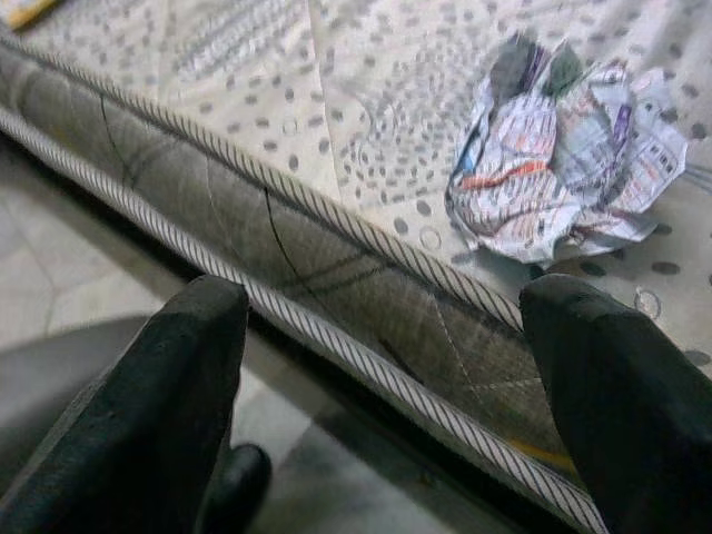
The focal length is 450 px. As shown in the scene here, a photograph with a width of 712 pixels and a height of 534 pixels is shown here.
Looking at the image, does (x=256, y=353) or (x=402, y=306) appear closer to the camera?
(x=402, y=306)

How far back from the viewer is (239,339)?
3.72 inches

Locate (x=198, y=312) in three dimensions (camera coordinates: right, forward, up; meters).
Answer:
(-0.026, 0.076, -0.008)

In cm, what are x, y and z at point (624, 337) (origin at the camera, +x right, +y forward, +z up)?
(4.1, 6.8, -1.1)

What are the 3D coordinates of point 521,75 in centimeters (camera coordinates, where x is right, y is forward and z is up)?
(8.0, 21.8, 9.2)

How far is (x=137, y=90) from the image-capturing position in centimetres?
28.3

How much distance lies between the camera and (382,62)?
250mm

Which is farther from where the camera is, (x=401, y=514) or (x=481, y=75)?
(x=401, y=514)

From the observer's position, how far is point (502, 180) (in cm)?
19.0

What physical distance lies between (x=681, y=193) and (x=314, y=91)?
0.181m

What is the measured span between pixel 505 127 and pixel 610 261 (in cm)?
7.4

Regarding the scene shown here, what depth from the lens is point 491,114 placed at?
21.0 cm

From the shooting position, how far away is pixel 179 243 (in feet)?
0.984

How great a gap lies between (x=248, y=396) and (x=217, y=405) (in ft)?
2.008

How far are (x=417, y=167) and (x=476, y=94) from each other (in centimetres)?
5.1

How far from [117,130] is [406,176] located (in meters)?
0.189

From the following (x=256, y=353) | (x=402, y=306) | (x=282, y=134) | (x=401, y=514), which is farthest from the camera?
(x=256, y=353)

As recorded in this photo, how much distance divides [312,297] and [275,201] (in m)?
0.051

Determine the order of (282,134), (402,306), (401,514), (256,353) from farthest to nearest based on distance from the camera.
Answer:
(256,353)
(401,514)
(282,134)
(402,306)

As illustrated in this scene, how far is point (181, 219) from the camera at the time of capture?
0.268 meters

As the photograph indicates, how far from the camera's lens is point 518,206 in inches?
7.16

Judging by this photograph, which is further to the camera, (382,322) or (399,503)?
(399,503)

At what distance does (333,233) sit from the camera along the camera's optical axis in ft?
0.680
